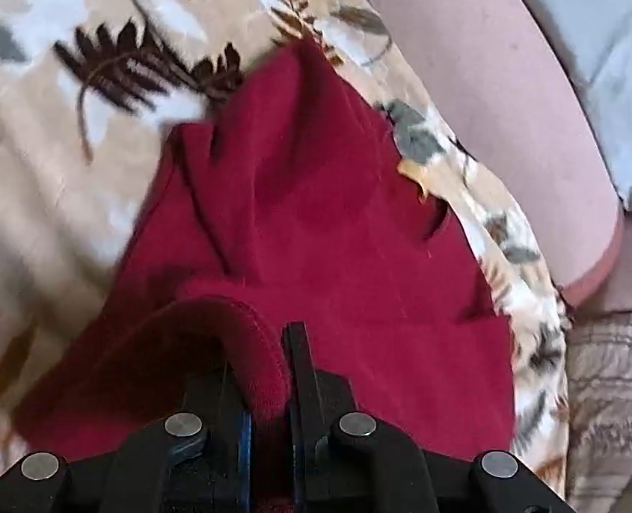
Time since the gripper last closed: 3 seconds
**What is the depth value of the spot at (362, 512)?**
Approximately 71 millimeters.

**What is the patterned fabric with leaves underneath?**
The patterned fabric with leaves is underneath a dark red cloth item.

**distance camera the spot at (581, 395)**
Approximately 661 millimeters.

**Camera distance of the dark red garment at (330, 224)?**
Approximately 299 millimeters.

**Between the dark red garment at (330, 224) and the spot at (293, 43), how far is it?**
Approximately 142 millimeters.

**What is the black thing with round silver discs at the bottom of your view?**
It looks like my gripper.

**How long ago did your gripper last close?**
3 seconds ago

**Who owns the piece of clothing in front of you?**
I can't tell from the photo who owns it.

